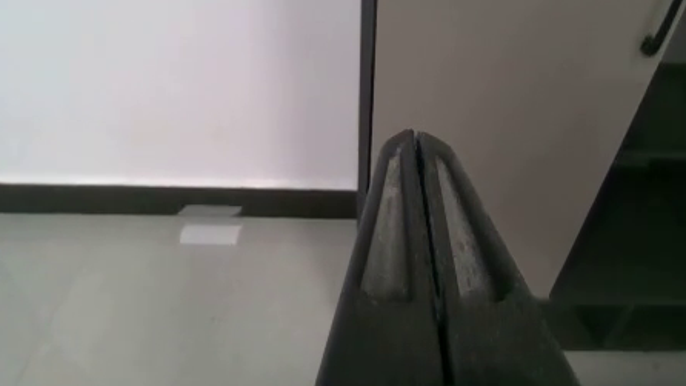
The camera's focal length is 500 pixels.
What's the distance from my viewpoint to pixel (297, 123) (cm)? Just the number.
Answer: 62.6
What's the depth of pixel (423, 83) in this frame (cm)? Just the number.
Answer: 32.8
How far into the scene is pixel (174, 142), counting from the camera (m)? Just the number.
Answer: 0.651
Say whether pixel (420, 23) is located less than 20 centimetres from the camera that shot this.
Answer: no
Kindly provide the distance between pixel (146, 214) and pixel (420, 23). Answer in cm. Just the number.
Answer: 55.7
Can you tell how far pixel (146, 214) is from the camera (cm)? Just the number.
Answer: 73.3
